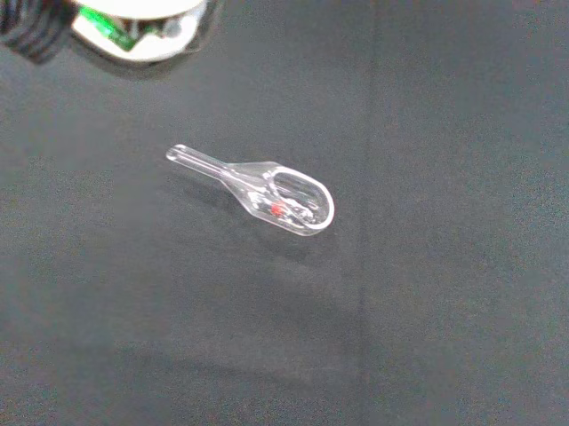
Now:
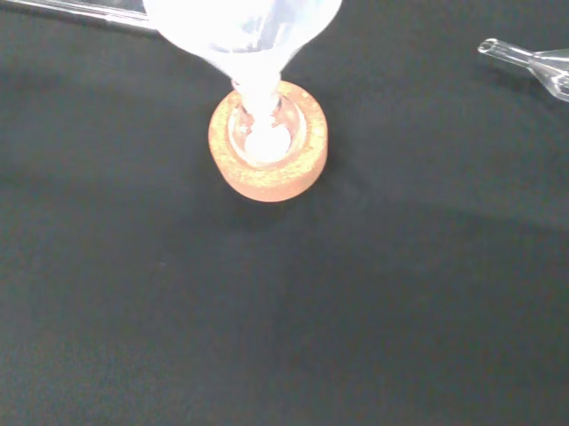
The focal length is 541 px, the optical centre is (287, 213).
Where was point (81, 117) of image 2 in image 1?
out of view
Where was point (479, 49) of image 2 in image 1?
[167, 155]
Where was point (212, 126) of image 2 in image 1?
out of view
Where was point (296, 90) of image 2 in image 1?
out of view
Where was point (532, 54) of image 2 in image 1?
[226, 166]
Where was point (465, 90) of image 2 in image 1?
[151, 200]
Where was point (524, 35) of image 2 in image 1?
[223, 146]
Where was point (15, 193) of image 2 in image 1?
out of view
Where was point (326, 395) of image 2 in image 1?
out of view
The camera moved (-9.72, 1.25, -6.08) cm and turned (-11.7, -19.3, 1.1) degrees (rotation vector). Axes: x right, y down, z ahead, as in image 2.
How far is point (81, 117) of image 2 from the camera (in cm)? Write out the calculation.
In image 1: out of view, so can't triangulate
Depth by eye ≈ 40.0 cm
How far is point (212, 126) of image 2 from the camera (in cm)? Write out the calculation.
In image 1: out of view, so can't triangulate
Depth by eye ≈ 36.1 cm
